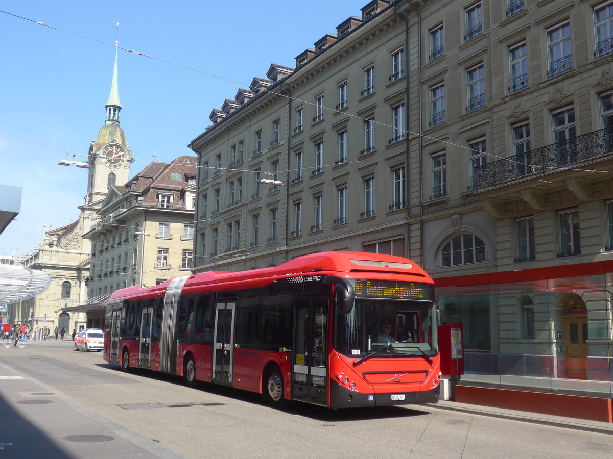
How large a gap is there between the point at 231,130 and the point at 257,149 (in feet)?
15.7

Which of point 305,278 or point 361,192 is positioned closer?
point 305,278

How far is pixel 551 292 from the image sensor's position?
13.9 m

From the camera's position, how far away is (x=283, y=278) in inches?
564

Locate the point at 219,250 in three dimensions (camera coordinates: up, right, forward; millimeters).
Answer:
(-1534, -6265, 45656)

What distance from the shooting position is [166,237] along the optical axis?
6594 centimetres

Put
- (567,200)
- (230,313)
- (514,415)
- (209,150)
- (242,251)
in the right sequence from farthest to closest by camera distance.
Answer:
(209,150) → (242,251) → (567,200) → (230,313) → (514,415)

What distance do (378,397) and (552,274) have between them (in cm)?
488

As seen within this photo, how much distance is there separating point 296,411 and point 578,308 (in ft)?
20.9

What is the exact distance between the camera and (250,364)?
15.2 m

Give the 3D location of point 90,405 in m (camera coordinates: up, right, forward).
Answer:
(-3.82, -4.67, 13.65)

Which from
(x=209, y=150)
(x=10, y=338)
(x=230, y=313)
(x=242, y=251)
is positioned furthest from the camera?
(x=10, y=338)

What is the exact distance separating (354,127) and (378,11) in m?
5.96

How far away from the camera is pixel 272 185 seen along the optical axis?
39.6 meters

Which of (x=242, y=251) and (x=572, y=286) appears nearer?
(x=572, y=286)

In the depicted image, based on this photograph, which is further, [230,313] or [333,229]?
[333,229]

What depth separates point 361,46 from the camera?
32.7m

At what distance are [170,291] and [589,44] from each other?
1615cm

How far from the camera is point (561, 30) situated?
22.3m

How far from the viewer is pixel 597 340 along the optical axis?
12672mm

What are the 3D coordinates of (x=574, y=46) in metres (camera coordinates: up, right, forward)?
(6.22, 9.10, 21.44)

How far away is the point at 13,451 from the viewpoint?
852cm

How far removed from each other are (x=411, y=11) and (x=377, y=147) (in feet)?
21.3
